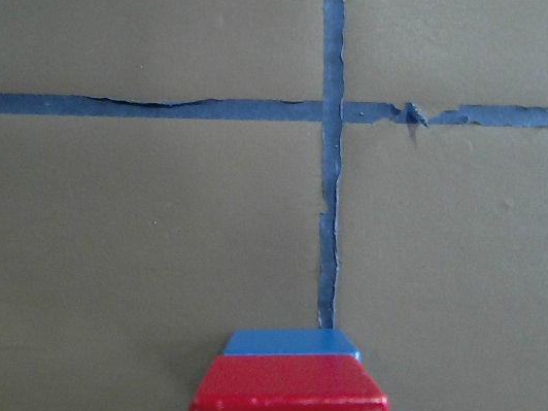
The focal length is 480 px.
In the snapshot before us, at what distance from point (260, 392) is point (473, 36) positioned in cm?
19.1

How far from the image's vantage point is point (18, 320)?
0.21 metres

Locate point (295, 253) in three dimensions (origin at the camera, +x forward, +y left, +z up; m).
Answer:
(0.219, -0.010, -0.022)

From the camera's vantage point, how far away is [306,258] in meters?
0.22

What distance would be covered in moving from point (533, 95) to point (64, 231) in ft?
0.74

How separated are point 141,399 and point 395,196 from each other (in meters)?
0.15

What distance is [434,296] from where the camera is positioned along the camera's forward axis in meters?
0.22

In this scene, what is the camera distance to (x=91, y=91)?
22.4 cm

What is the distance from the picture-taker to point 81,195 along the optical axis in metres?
0.22

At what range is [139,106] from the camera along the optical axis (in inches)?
8.80

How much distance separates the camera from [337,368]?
15.2 centimetres

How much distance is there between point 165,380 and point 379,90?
0.17 m

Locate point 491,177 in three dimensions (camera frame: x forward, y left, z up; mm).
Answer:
(223, -100, 13)

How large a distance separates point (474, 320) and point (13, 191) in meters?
0.22

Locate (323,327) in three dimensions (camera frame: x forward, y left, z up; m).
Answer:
(0.216, -0.022, -0.055)

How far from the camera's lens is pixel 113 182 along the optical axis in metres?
0.22

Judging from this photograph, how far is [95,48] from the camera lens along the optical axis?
226 millimetres

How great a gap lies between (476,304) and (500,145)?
0.241 feet
